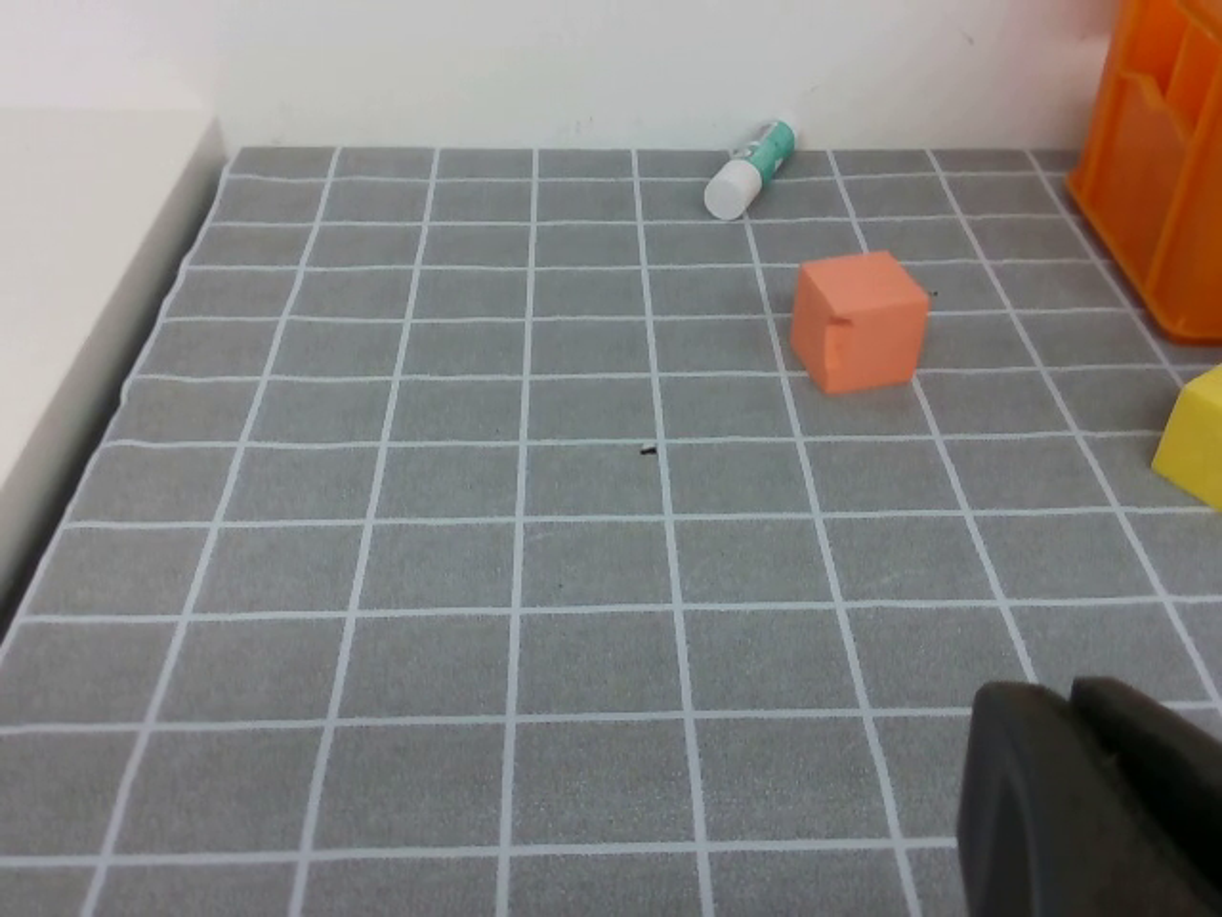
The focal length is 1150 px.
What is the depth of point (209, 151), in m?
0.562
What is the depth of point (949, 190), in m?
0.552
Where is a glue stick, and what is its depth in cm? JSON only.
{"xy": [753, 167], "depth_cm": 53.1}
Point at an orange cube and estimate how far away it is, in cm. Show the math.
Position in the image: (860, 306)
Opposite edges: (793, 332), (927, 312)
Span in the image = √((927 - 793)² + (332 - 312)²) = 135 px
Physical span ≈ 5.1 cm
Distance = focal length · physical span / span in the image = 1150 · 5.1 / 135 = 43.4 cm
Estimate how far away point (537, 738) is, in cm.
31.3
